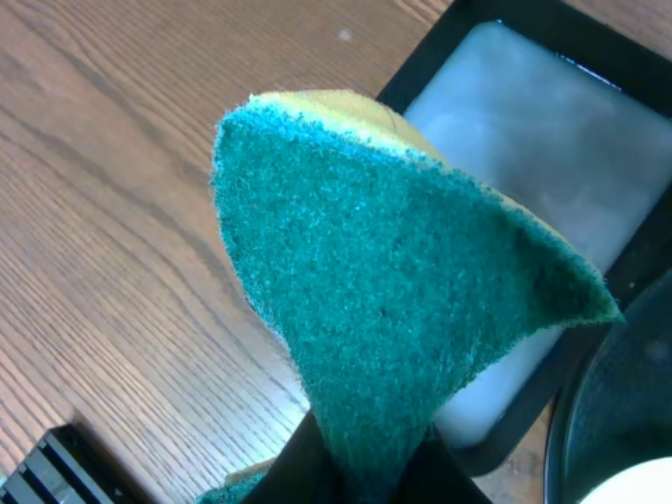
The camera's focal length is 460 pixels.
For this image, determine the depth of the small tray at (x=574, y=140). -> roughly 29.2cm
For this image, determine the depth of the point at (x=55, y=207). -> roughly 37.2cm
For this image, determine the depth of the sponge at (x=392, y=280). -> roughly 6.3cm
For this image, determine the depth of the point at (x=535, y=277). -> roughly 6.3cm
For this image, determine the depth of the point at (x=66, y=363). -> roughly 34.6cm
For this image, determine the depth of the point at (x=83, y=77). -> roughly 38.9cm
